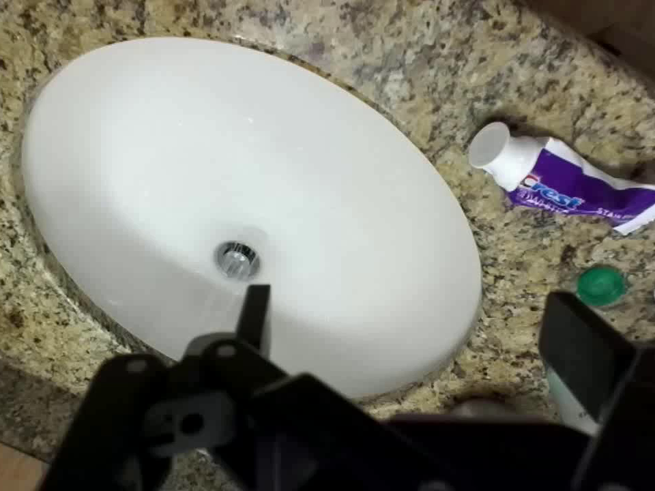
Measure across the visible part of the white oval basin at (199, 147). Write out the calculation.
Actual size ≈ 39.2 cm
Edges: (22, 162), (478, 260)
Size in pixels = √((478 - 22)² + (260 - 162)²) = 466 px
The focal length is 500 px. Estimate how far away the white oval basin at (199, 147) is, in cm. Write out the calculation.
Depth = focal length × actual size / size in pixels = 500 × 39.2 / 466 = 42.1 cm
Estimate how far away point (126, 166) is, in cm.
43.0
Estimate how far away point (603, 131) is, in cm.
31.2
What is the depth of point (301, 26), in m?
0.31
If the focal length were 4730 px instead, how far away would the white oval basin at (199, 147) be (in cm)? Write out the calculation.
Depth = focal length × actual size / size in pixels = 4730 × 39.2 / 466 = 397.9 cm
